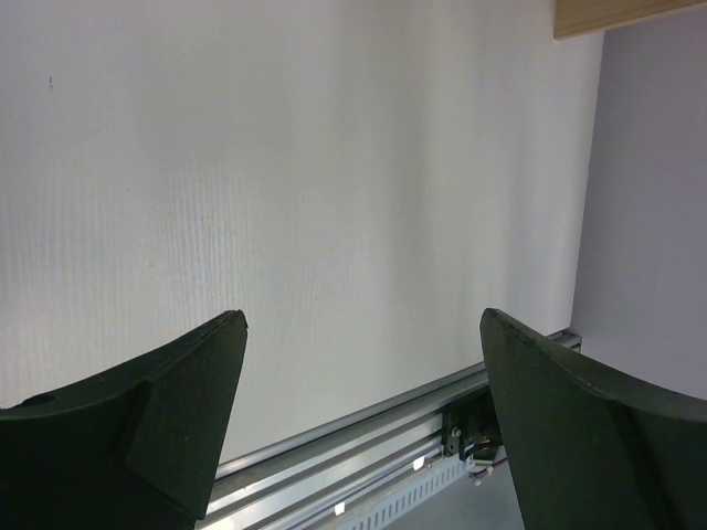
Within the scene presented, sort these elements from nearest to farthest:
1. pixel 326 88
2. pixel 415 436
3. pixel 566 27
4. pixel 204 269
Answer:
1. pixel 204 269
2. pixel 326 88
3. pixel 415 436
4. pixel 566 27

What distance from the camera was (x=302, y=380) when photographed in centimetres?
38.8

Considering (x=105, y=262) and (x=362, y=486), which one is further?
(x=362, y=486)

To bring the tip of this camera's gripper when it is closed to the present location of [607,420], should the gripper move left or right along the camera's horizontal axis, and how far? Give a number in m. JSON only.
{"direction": "right", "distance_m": 0.040}

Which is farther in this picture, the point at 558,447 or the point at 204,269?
the point at 204,269

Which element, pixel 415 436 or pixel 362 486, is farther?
pixel 415 436

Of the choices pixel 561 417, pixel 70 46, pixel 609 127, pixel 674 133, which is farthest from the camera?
pixel 609 127

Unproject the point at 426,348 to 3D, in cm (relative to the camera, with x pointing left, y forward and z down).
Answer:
(-7.9, 50.2, 9.6)

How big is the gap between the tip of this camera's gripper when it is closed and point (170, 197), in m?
0.201

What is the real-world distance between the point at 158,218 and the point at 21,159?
78mm

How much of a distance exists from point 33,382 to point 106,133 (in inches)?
6.13

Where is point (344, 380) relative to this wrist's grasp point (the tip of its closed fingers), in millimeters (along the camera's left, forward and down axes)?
(16, 273, 93)

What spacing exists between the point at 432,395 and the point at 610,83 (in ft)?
1.994

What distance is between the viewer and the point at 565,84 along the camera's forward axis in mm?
626

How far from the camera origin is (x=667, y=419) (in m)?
0.057

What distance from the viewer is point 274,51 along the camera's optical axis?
32.3 centimetres

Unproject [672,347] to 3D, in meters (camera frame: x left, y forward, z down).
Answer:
(-0.514, 0.700, 0.134)

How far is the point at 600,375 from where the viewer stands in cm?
8.7

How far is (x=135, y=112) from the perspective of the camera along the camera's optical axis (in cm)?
26.8

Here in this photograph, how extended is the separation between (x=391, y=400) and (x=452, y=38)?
1.292 feet

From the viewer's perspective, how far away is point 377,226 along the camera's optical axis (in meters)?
0.419

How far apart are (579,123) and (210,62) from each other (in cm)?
59.7

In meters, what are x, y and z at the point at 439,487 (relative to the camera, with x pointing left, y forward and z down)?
(-0.105, 0.563, 0.291)

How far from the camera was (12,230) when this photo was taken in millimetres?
237

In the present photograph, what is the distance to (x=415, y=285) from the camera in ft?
1.546

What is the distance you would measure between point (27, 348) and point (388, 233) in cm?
29.9

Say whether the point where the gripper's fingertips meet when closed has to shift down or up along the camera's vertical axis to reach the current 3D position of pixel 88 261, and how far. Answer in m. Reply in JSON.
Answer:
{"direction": "up", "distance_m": 0.022}
